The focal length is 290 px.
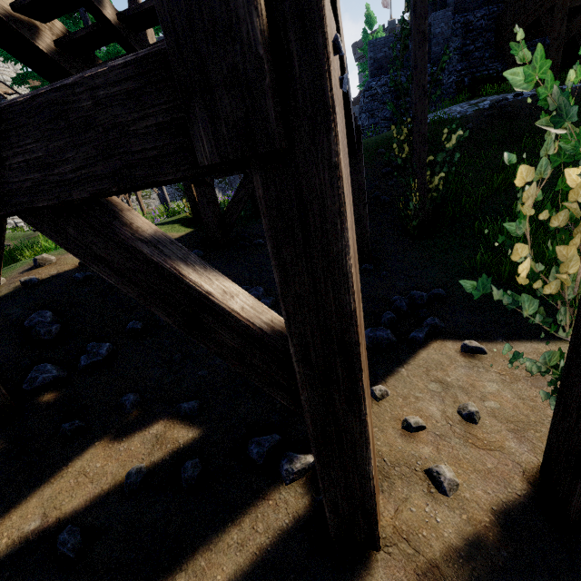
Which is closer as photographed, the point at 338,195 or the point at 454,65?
the point at 338,195

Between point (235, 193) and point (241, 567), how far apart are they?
5885 millimetres

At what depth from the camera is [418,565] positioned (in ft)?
5.29

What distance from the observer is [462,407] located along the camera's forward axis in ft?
8.14

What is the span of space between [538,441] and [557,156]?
79.2 inches

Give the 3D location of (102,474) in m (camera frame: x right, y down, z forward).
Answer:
(-1.44, 1.41, 2.22)

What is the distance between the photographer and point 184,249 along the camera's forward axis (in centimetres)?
146

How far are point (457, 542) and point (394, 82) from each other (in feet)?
24.3

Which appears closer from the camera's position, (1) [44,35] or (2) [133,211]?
(2) [133,211]

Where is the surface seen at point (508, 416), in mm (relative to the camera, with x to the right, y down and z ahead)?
(1801, 1037, 2396)

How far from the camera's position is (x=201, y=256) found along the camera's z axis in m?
6.21

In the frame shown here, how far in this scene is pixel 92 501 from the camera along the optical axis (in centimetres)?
205

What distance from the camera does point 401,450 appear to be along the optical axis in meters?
2.23

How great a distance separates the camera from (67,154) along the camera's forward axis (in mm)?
1120

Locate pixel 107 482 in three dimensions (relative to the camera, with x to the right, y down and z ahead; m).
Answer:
(-1.37, 1.43, 2.17)

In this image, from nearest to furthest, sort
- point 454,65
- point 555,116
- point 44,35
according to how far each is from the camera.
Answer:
point 555,116
point 44,35
point 454,65

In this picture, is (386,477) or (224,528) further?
(386,477)

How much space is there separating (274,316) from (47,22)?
417 cm

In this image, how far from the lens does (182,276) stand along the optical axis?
1.33m

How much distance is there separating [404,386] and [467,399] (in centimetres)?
53

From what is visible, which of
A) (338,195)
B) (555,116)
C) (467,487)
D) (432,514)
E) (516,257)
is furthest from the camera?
(467,487)

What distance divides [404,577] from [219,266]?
5.17m

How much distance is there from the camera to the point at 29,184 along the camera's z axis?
1.22m
